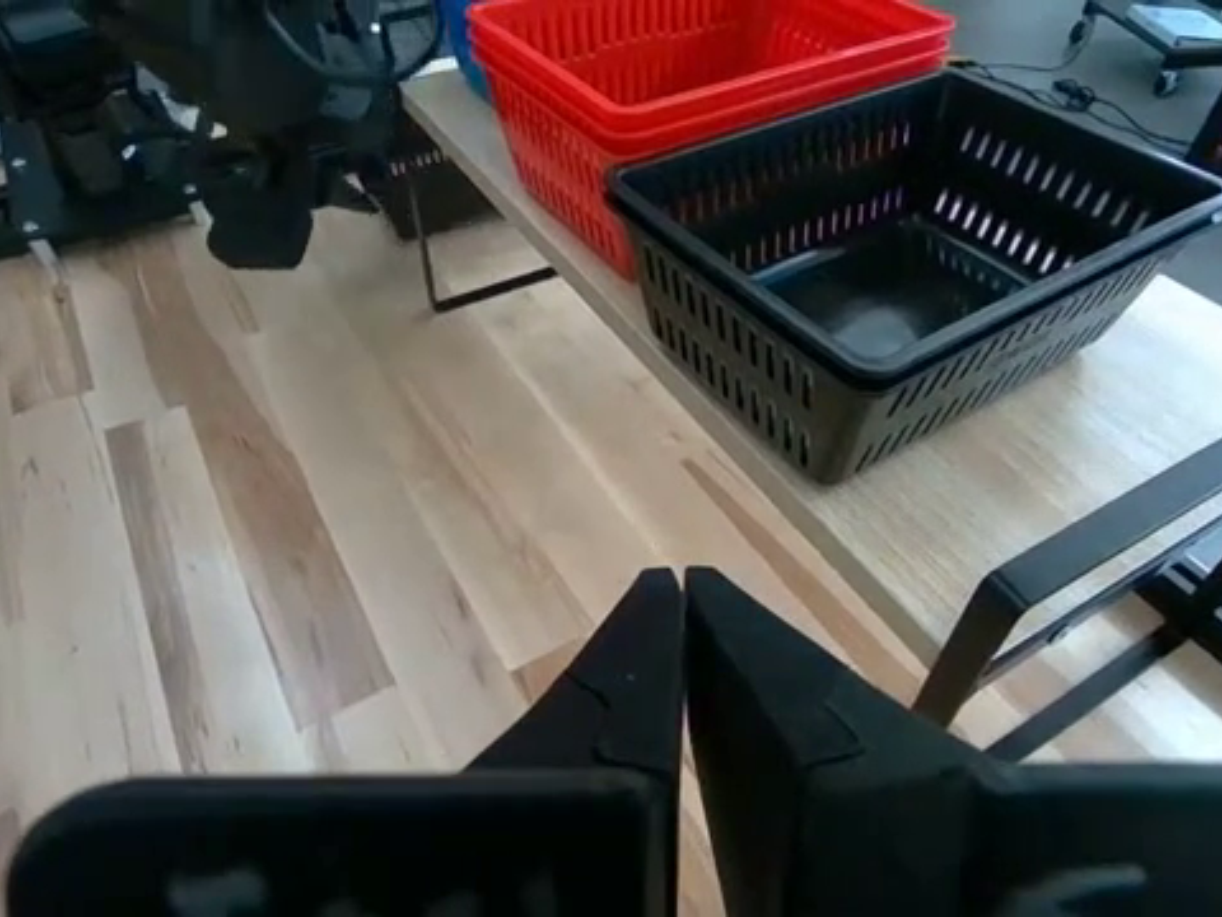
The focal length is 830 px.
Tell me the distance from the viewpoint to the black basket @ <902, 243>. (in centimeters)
~31.1 cm.
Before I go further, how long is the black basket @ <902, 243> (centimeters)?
~16.7 cm.
